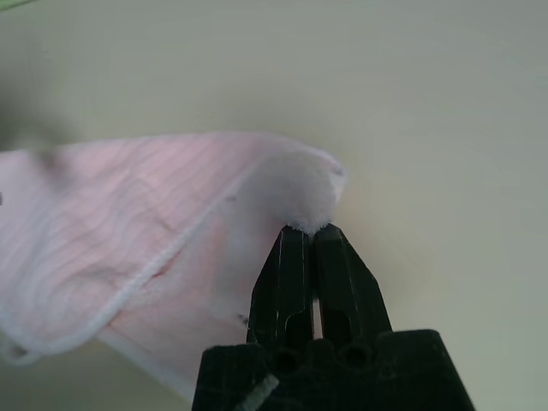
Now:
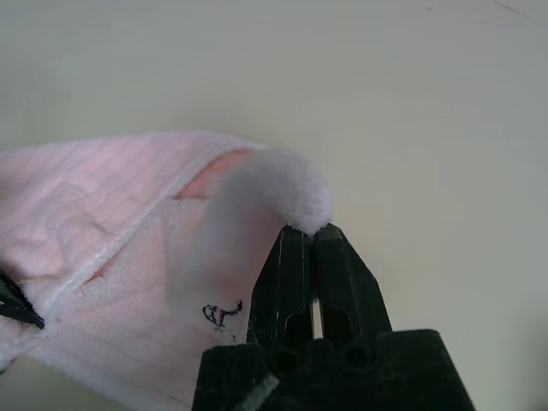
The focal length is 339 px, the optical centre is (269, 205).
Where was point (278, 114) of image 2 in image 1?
[355, 140]
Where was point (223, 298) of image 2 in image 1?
hidden
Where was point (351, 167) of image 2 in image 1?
[427, 200]
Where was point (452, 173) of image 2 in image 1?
[538, 215]
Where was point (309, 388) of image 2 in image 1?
on the gripper
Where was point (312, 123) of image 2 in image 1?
[390, 151]
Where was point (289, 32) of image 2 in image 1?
[371, 56]
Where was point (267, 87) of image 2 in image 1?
[346, 112]
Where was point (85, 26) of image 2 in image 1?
[176, 44]
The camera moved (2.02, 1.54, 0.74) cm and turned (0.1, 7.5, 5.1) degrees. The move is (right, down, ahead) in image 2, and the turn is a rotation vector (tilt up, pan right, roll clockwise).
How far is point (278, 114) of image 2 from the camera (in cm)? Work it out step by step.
Same point in image 1: (355, 140)
Lens distortion: small
With the camera's turn undone = (355, 140) rotated by (-0.1, -7.5, -5.1) degrees = (303, 137)
Shift in x = 303 - 278 = 25 px
Pixels from centre = 303 - 269 = 34 px
Depth = (focal length * move right - pixels from centre * move ahead) / shift = (339 * 2.02 - 34 * 0.74) / 25 = (684.78 - 25.16) / 25 = 659.62 / 25 = 26.4 cm
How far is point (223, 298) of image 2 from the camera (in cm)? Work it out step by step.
Same point in image 1: hidden, so can't triangulate
Depth by eye: about 17.5 cm
